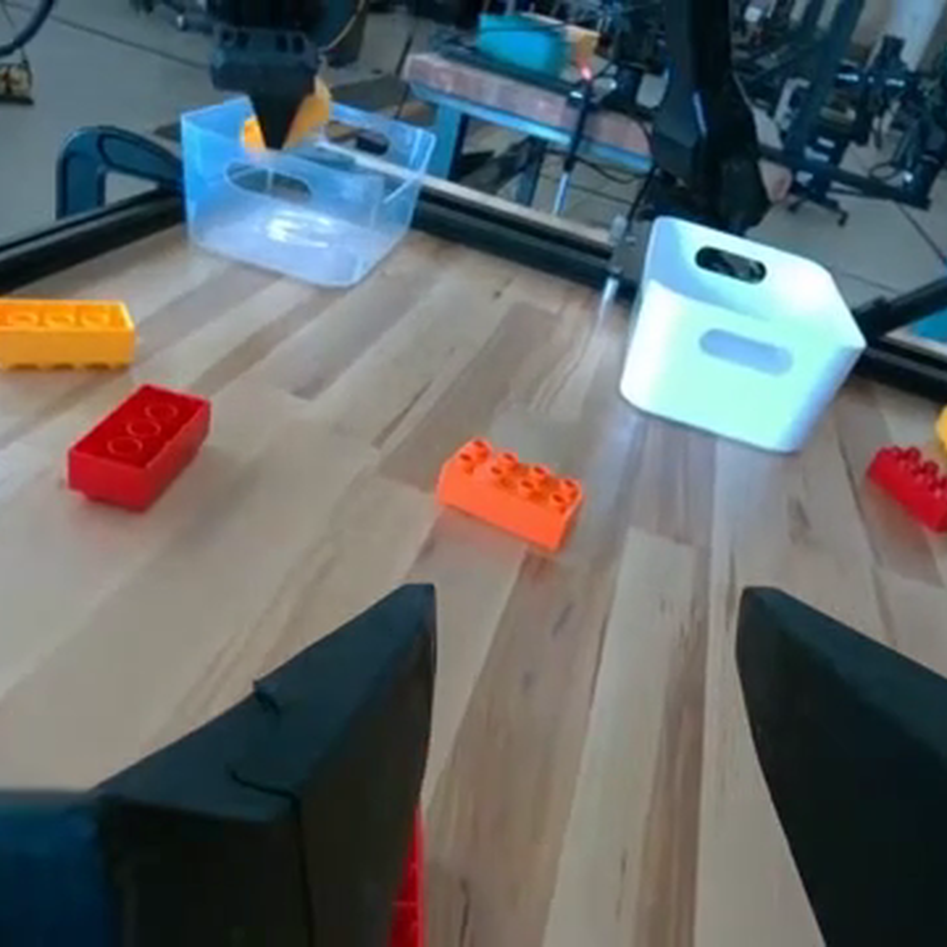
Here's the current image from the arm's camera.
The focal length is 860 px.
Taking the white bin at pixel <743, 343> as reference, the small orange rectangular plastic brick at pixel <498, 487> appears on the left side in the photo.
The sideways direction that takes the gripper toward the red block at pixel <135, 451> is left.
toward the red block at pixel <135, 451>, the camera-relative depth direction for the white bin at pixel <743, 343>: closer
